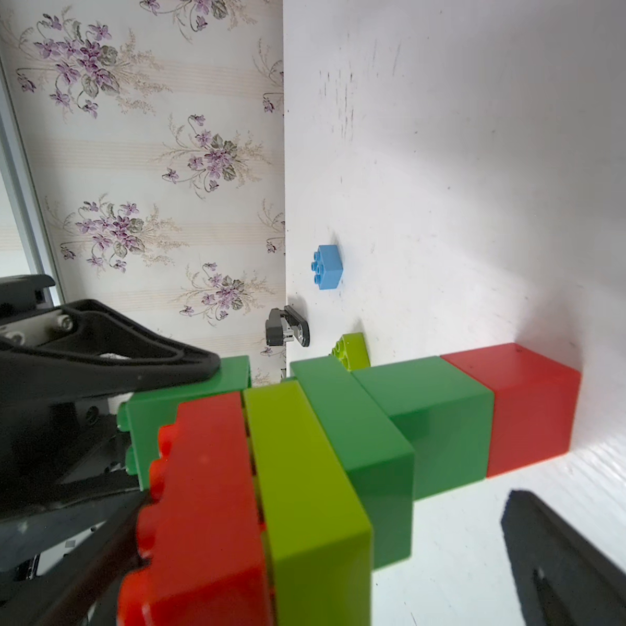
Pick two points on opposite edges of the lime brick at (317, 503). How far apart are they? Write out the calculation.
Actual size ≈ 1.9 cm
Opposite edges: (263, 512), (358, 498)
Apparent size = √((358 - 263)² + (512 - 498)²) = 96 px
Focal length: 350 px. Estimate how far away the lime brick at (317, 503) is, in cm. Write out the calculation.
Depth = focal length × actual size / apparent size = 350 × 1.9 / 96 = 6.9 cm
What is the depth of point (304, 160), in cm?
44.9
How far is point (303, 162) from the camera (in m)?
0.456
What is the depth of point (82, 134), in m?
0.541
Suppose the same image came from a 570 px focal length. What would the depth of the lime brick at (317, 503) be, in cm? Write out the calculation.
Depth = focal length × actual size / apparent size = 570 × 1.9 / 96 = 11.3 cm
